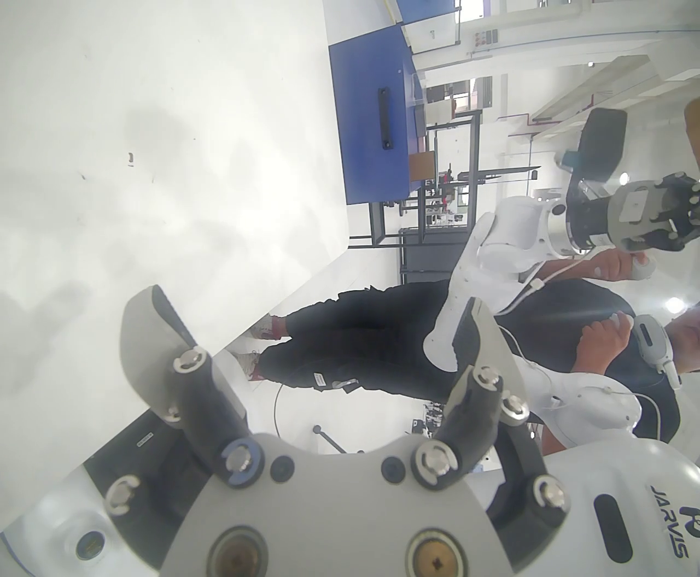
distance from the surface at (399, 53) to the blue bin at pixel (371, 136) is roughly 19.4 centimeters
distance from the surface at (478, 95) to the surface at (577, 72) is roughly 192.9 centimeters
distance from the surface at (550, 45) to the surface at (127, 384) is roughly 653.8 centimeters
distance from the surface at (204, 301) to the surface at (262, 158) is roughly 22.3 centimeters
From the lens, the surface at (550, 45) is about 382.6 centimeters away.
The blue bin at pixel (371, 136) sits 67.2 centimeters from the camera.
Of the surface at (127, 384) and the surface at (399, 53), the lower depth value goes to the surface at (127, 384).
